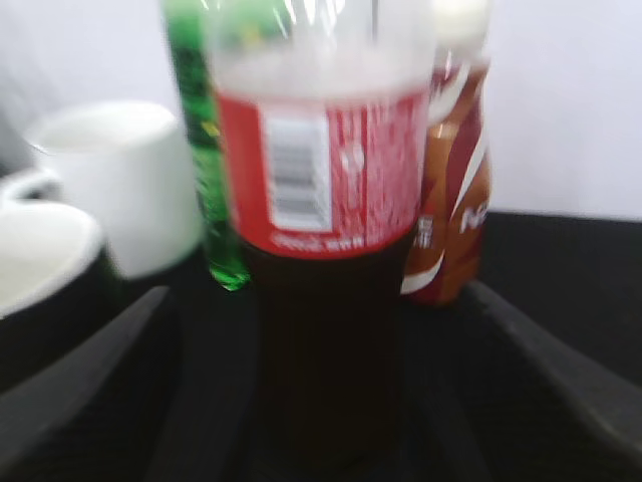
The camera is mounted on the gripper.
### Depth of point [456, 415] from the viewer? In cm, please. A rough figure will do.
Around 23 cm.

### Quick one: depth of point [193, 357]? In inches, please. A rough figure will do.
It's about 11 in away.

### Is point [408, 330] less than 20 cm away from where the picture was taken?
Nope

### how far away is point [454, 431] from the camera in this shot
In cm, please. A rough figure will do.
I'd estimate 23 cm.

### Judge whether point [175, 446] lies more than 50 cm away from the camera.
Nope

